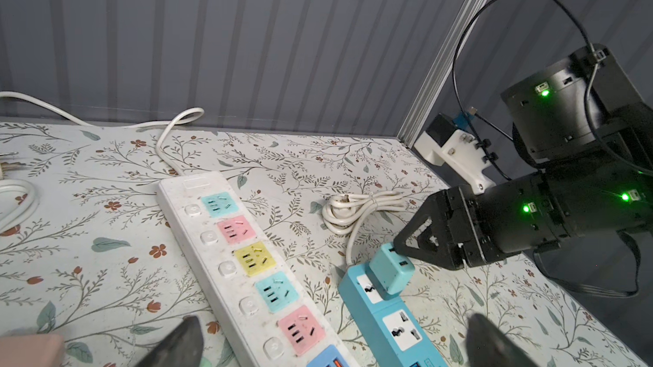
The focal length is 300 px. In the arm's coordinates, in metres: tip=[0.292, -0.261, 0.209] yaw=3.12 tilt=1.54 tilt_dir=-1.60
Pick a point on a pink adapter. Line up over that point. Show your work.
Pink adapter: at (5, 365)
Spot straight below the gripper: below the image
Offset right in the image ≈ -0.161 m
Offset up in the image ≈ 0.052 m
Image right, in the arm's axes = (cos(yaw), sin(yaw)) = (cos(3.12), sin(3.12)) = (-1.000, 0.022)
Image up, in the arm's axes = (-sin(yaw), cos(yaw)) = (-0.022, -1.000)
Move = offset right · image right + offset up · image up = -0.161 · (-1.000, 0.022) + 0.052 · (-0.022, -1.000) = (0.160, -0.056) m
Goal = tip + move = (0.292, -0.261) + (0.160, -0.056) = (0.452, -0.317) m
Distance to move = √(0.160² + (-0.056)²) = 0.170 m
Lined up already (within 0.02 m)? 0.170 ≥ 0.02, so no
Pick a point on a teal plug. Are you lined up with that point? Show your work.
Teal plug: at (387, 271)
Spot straight below the gripper: below the image
Offset right in the image ≈ 0.110 m
Offset up in the image ≈ 0.169 m
Image right, in the arm's axes = (cos(yaw), sin(yaw)) = (cos(3.12), sin(3.12)) = (-1.000, 0.022)
Image up, in the arm's axes = (-sin(yaw), cos(yaw)) = (-0.022, -1.000)
Move = offset right · image right + offset up · image up = 0.110 · (-1.000, 0.022) + 0.169 · (-0.022, -1.000) = (-0.114, -0.167) m
Goal = tip + move = (0.292, -0.261) + (-0.114, -0.167) = (0.178, -0.428) m
Distance to move = √((-0.114)² + (-0.167)²) = 0.202 m
Lined up (within 0.02 m)? 0.202 ≥ 0.02, so no
